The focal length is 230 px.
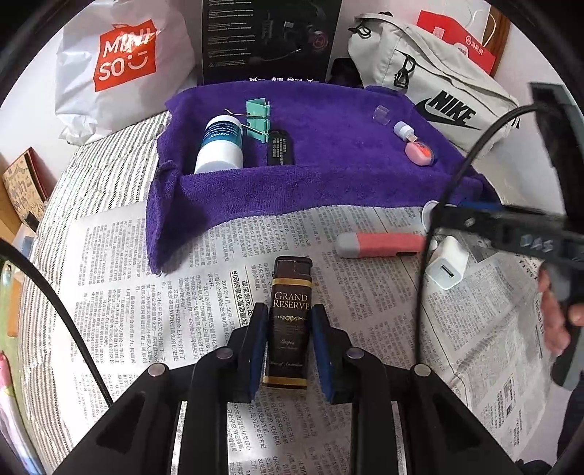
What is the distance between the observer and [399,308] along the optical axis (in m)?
0.135

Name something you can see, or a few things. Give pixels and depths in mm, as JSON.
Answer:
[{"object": "dark lighter", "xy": [291, 322], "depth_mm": 115}, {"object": "pink marker", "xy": [380, 245], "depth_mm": 146}, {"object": "white bottle", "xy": [219, 146], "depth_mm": 141}, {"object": "newspaper", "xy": [146, 292], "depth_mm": 122}]

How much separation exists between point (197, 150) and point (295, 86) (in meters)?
0.173

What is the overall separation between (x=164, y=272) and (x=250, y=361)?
9.2 cm

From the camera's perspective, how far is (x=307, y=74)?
0.293m

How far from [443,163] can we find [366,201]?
0.174 m

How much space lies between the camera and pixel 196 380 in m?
0.061

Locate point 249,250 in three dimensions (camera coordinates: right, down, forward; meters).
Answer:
(-0.026, -0.002, 0.147)

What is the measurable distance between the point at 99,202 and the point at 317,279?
0.216m

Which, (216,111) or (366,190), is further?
(216,111)

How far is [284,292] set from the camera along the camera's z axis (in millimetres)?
124

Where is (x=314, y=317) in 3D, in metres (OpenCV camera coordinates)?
(0.013, 0.032, 0.108)

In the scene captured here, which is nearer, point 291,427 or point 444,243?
point 291,427

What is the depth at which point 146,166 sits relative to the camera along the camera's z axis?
0.607 ft

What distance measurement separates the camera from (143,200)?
16.2cm

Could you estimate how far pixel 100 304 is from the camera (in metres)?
0.111

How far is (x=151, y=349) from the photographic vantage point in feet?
0.346

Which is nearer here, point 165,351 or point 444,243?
point 165,351
